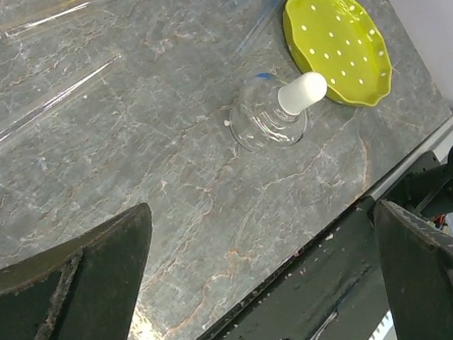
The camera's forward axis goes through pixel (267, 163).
What is the 3D position of the white stopper relative to the camera, given as x, y, z in m with axes x right, y down, z forward?
=> (0.035, -0.063, 0.343)
Estimate the camera-relative 3D coordinates of the bottle. Units: m. Axes: x right, y down, z forward.
=> (0.002, -0.051, 0.373)
